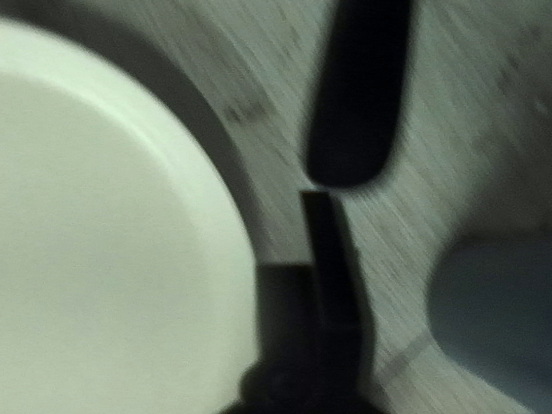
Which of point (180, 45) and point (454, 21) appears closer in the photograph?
point (180, 45)

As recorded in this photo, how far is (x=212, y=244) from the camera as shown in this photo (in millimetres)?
368

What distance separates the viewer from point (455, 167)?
40.7 cm

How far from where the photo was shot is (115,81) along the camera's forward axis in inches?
13.69

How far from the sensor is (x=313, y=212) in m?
0.14

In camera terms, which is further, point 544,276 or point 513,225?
point 513,225

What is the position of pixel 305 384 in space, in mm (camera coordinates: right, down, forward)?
(4, 22, 109)

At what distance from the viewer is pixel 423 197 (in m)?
0.40

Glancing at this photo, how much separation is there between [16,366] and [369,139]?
23.3cm

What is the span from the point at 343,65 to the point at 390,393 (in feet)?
0.84

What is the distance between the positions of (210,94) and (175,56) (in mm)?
23

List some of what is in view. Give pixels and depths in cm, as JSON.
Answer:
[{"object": "cup", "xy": [516, 311], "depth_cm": 31.0}, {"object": "knife", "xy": [359, 55], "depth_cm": 17.0}]

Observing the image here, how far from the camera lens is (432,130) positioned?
40.4 centimetres

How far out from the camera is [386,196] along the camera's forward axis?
399 millimetres

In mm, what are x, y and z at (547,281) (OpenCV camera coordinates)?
(92, 25, 296)

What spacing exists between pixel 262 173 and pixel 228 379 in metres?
0.09

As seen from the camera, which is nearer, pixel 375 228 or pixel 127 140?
pixel 127 140

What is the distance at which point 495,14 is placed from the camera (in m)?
0.41
